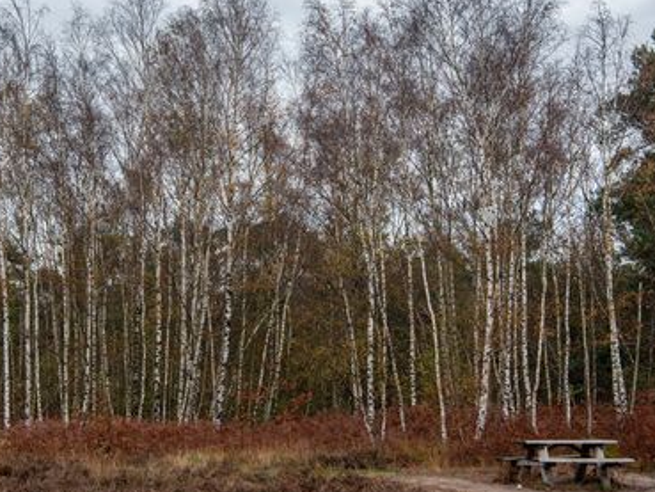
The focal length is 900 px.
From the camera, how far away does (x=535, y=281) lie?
39860 mm

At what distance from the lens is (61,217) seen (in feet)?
89.5

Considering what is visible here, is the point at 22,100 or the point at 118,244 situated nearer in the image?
the point at 22,100

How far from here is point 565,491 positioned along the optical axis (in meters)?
15.6

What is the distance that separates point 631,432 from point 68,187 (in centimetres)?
1652

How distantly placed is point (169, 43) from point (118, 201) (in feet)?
21.9

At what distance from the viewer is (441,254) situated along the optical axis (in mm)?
26574

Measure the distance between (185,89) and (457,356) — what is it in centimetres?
1199

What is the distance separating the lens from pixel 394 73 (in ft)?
73.4

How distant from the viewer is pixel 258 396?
1095 inches

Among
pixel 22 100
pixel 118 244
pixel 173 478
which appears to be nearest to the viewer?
pixel 173 478

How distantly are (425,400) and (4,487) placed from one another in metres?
21.8

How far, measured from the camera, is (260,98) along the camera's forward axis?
964 inches

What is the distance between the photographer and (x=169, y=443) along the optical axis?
1915cm

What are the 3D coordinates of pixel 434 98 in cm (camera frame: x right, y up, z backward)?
(255, 355, -2197)

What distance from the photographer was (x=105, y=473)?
1400 cm

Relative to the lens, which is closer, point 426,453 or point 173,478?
point 173,478

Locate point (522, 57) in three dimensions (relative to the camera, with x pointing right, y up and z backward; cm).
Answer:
(439, 424, -2068)

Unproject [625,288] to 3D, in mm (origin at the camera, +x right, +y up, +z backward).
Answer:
(11132, -1603, -34341)

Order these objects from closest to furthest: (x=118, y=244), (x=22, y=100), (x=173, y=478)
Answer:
1. (x=173, y=478)
2. (x=22, y=100)
3. (x=118, y=244)

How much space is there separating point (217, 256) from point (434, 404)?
9.53 meters

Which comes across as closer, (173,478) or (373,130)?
(173,478)

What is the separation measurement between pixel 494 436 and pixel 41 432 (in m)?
9.76
